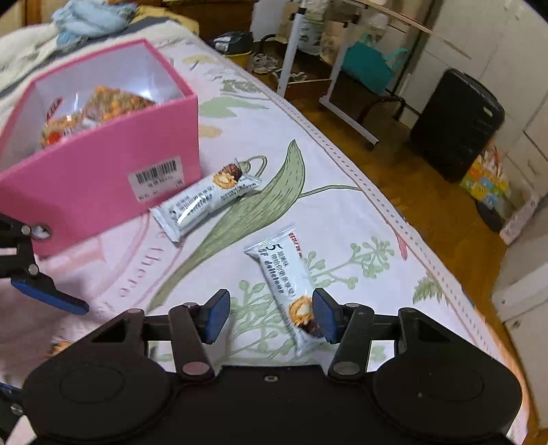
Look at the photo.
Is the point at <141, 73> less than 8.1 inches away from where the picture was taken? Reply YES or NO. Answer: NO
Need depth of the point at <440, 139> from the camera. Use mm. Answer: 1025 millimeters
